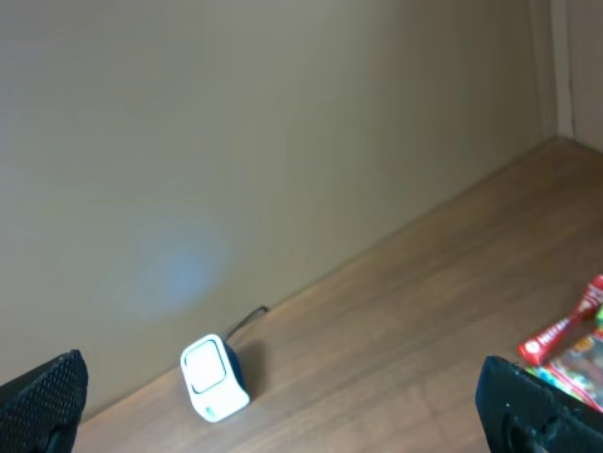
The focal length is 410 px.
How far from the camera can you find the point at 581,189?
71.4 centimetres

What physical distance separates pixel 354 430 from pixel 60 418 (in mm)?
601

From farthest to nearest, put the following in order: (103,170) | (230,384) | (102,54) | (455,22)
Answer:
(230,384) → (455,22) → (103,170) → (102,54)

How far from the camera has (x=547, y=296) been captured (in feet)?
2.025

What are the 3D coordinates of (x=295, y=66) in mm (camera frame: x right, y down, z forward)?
(-9, -232, 589)

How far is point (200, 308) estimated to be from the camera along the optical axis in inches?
31.19

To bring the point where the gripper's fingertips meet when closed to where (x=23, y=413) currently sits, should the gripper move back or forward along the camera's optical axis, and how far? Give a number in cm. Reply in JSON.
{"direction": "back", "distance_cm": 2.4}

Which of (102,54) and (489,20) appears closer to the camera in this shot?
(102,54)

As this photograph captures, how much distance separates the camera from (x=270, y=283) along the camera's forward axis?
813mm

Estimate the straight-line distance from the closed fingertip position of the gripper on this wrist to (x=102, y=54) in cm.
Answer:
54.1

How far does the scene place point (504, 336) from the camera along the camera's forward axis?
0.606 m

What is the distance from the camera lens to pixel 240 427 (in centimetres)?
69.3

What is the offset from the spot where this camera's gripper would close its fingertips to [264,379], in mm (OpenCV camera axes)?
(-63, 243, 643)

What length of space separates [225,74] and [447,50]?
35.5 cm

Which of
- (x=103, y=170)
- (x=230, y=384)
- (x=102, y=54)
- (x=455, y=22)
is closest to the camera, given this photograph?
(x=102, y=54)

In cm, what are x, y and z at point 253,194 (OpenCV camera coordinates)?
(-8.2, -5.4, 68.7)

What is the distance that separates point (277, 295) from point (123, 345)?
317mm

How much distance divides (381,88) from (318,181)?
0.182 m

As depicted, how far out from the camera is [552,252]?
26.00 inches

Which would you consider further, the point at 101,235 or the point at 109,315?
the point at 109,315

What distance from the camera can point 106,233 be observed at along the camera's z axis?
2.100 feet

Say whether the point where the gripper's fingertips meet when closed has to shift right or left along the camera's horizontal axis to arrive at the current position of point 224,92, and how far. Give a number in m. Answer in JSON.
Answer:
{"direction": "left", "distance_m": 0.106}

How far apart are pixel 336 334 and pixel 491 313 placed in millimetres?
257

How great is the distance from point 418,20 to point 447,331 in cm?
47.4

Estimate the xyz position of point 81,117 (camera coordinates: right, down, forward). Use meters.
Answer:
(-0.300, -0.148, 0.536)

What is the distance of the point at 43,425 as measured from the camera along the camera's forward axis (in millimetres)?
77

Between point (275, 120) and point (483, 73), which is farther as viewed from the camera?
point (483, 73)
